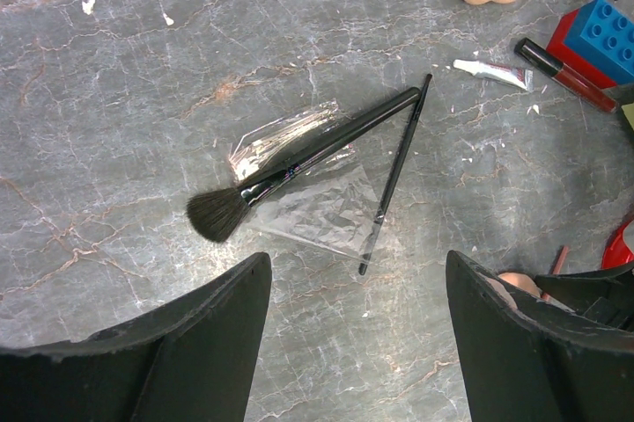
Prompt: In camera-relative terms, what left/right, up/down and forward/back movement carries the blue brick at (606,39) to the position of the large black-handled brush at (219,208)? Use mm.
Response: Left: 278 millimeters, down: 126 millimeters, back: 17 millimeters.

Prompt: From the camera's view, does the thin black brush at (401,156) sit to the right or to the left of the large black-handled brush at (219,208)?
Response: Right.

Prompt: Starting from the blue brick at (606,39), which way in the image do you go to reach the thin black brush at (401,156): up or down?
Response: Down.

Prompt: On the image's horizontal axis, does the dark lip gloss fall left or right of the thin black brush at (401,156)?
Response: Right.

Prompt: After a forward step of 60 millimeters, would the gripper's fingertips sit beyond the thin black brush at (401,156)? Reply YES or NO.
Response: NO.

